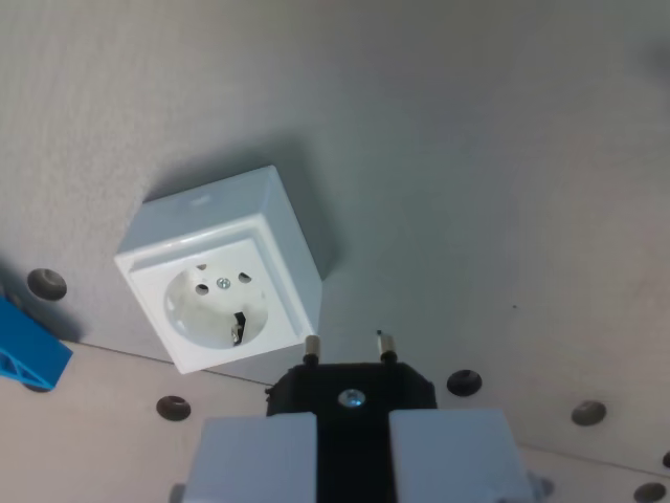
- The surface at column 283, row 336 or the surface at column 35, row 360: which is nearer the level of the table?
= surface at column 35, row 360
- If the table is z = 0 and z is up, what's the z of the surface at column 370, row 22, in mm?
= 0
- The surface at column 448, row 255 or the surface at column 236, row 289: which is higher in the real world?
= surface at column 236, row 289
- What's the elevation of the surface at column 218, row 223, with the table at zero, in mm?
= 42
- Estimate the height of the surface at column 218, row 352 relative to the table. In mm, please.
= 49
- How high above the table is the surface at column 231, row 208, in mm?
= 32
